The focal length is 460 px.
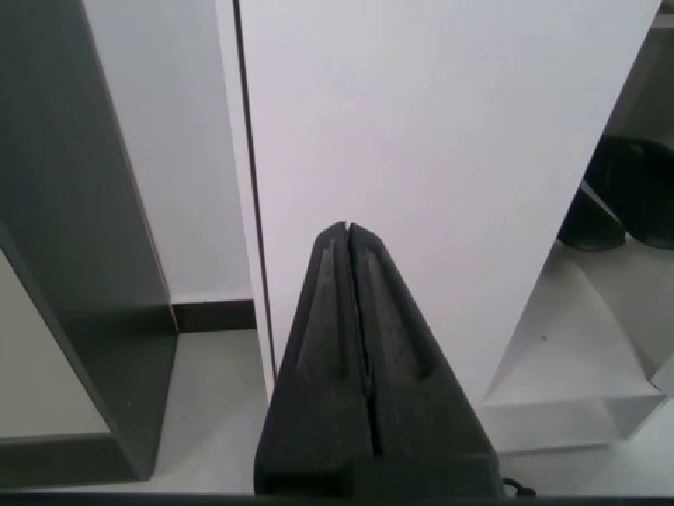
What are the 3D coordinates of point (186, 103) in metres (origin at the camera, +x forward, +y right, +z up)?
(0.612, -0.204, 0.200)

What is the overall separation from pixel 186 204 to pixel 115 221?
13.4 cm

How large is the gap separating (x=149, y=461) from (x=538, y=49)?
0.709 meters

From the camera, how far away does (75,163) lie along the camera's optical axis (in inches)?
19.34

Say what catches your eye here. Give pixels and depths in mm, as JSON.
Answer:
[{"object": "black slippers", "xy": [638, 197], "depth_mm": 566}]

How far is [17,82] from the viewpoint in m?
0.389

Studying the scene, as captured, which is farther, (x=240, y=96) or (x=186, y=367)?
(x=186, y=367)

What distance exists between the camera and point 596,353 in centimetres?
69.6

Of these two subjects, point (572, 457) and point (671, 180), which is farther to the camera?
point (572, 457)

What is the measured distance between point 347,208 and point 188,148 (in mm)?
377

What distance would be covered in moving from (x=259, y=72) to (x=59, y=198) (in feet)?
0.947

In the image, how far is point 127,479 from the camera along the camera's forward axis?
0.665m

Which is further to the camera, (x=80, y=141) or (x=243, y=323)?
(x=243, y=323)

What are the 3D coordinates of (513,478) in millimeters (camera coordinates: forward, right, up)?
(689, 257, -331)

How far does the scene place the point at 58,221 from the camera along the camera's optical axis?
447 millimetres

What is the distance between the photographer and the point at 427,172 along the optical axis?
36.0 centimetres

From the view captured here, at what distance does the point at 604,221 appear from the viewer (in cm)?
53.3

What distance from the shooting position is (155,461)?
70.6cm
